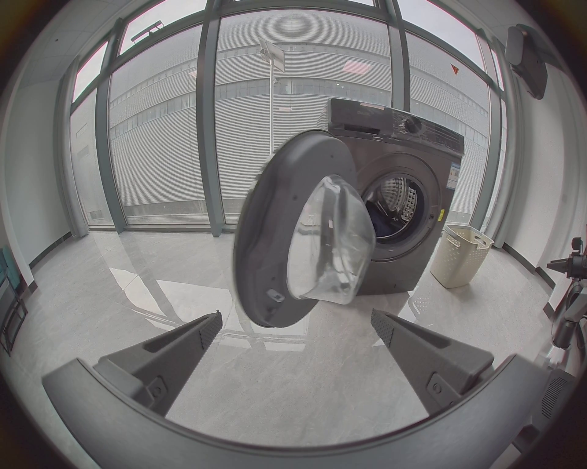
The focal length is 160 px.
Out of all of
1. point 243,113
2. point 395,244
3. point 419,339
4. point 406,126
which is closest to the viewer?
point 419,339

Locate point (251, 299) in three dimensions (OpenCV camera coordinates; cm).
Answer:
(-5.8, 9.2, 20.6)

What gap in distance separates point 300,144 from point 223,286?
83.6cm

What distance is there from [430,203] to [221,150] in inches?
55.09

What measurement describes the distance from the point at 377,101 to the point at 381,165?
983 millimetres

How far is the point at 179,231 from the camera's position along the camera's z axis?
4.521 ft

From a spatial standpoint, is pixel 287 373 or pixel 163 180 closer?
pixel 287 373

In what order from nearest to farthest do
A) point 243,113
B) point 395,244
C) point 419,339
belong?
point 419,339 < point 395,244 < point 243,113

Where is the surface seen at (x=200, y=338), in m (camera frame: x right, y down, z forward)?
(-0.051, 0.058, 0.069)

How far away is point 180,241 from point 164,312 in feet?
2.537

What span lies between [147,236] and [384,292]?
2074 millimetres

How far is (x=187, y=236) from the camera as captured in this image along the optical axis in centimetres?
131.0

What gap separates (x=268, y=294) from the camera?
22.4cm

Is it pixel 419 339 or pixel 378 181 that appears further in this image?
pixel 378 181

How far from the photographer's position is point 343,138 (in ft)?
1.426

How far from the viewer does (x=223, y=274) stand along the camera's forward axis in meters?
0.899

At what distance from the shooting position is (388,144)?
42.9cm

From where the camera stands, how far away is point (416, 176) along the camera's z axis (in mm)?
473

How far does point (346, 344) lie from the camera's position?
0.536 meters

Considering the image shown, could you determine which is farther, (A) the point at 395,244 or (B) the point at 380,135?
(A) the point at 395,244

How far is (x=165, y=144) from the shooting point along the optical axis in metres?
1.029

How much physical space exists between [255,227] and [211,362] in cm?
61.4

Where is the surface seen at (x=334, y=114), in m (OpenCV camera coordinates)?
(0.125, -0.357, 0.399)
